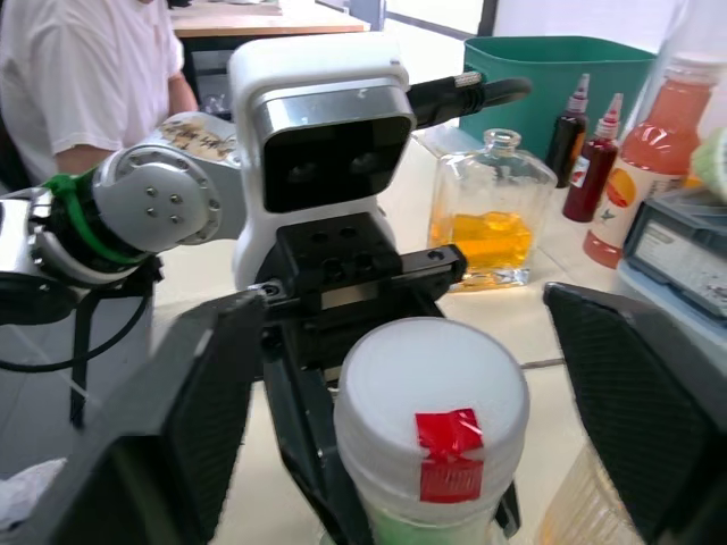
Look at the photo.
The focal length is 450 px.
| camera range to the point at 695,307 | 363mm. |
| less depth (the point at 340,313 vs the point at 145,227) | The point at 340,313. |
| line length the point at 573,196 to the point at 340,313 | 480mm. |
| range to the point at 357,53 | 117mm. |
